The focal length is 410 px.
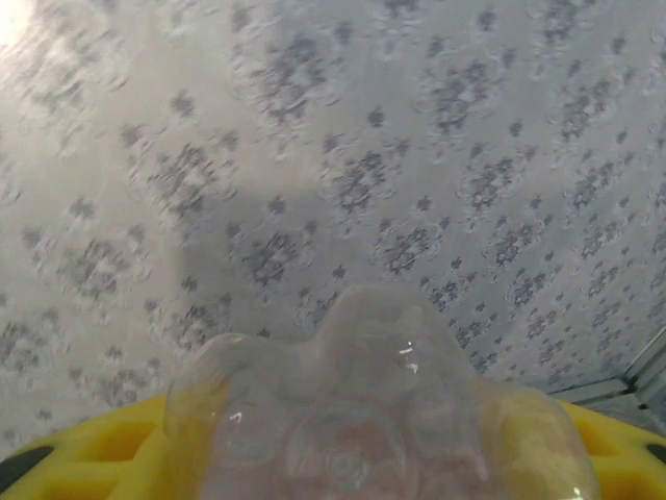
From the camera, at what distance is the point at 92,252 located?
10.12 inches

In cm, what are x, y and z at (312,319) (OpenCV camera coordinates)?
(-2.3, 6.1, 36.4)

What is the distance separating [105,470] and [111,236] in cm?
22.5

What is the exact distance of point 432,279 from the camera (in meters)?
0.381

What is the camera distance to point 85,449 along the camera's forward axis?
0.066 meters

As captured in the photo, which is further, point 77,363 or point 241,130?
point 77,363

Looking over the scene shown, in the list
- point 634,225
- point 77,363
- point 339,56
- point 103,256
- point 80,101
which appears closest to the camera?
point 80,101

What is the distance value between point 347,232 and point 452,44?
14.5cm

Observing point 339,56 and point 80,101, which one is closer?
point 80,101

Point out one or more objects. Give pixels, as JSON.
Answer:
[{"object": "clear plastic bottle", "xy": [380, 418]}]

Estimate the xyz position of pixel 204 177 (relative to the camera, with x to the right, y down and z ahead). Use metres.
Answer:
(-0.082, -0.045, 0.251)

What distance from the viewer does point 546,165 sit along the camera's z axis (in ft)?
1.103

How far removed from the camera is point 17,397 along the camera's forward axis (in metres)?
0.309

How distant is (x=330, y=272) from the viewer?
334 millimetres

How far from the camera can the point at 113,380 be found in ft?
1.086

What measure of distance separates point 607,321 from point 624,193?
9.64 inches

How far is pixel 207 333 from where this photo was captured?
0.333 metres

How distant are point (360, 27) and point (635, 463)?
22.8cm
